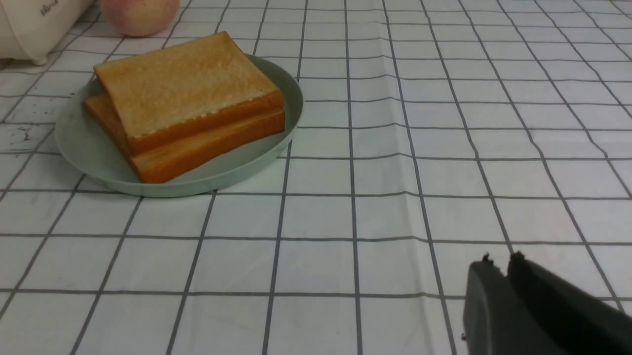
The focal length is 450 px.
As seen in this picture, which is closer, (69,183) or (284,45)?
(69,183)

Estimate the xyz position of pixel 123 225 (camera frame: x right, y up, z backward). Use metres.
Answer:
(-0.131, -0.026, -0.292)

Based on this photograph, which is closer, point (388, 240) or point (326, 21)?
point (388, 240)

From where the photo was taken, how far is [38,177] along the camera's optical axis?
0.326m

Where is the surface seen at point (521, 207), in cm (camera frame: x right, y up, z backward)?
(13.0, -1.5, -30.0)

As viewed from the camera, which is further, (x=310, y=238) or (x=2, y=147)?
(x=2, y=147)

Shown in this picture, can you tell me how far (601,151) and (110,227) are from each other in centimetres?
35.5

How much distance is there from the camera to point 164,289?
25.7 cm

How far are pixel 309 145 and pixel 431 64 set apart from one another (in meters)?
0.172

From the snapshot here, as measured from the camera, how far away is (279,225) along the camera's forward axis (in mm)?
291

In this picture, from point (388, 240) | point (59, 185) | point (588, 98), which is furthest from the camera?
point (588, 98)

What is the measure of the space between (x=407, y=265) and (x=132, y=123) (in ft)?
0.680

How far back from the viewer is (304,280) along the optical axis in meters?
0.260

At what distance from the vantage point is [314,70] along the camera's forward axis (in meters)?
0.436

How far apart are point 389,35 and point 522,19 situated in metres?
0.157

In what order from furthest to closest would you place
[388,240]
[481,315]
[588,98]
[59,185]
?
[588,98] → [59,185] → [388,240] → [481,315]

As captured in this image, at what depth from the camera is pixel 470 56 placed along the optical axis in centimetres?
45.2

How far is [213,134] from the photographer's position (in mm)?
325

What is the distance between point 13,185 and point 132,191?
0.310ft

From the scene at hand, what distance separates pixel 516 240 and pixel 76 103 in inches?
13.59

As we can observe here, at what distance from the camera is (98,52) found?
0.464 meters

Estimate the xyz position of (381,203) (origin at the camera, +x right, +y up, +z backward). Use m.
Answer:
(0.038, -0.012, -0.304)

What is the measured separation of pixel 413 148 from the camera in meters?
0.347
